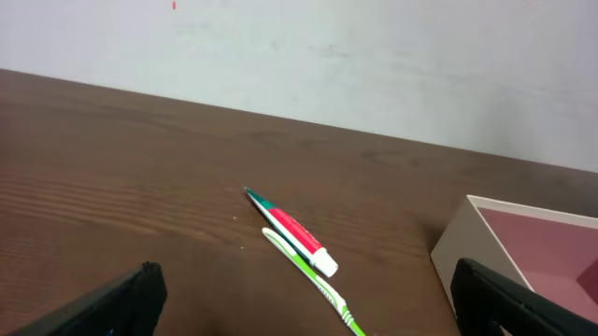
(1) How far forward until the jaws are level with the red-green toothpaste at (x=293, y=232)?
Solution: 188mm forward.
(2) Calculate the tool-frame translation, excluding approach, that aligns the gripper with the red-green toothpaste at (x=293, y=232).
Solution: 8mm left, 131mm down.
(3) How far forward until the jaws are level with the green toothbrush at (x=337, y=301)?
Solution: 122mm forward.
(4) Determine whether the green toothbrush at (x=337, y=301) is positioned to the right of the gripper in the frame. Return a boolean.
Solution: true
